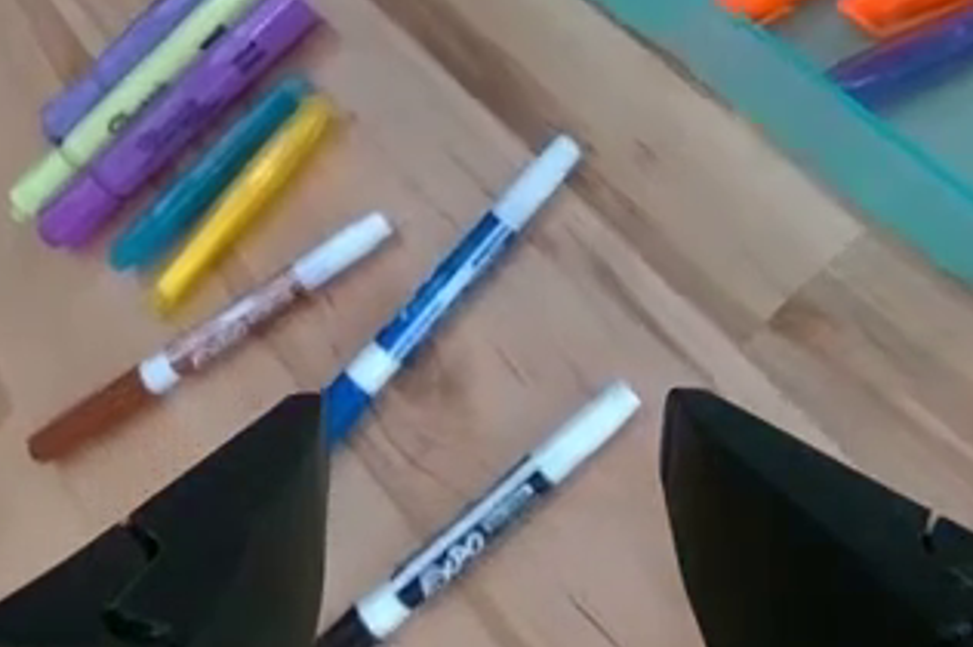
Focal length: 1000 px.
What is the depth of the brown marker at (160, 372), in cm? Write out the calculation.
Physical size ≈ 13.4 cm
Endpoints: (36, 454), (389, 223)
Apparent size = √((389 - 36)² + (454 - 223)²) = 422 px
Distance = focal length · physical size / apparent size = 1000 · 13.4 / 422 = 31.8 cm
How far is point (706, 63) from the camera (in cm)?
25.6
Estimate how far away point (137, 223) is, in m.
0.335
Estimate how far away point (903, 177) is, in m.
0.200
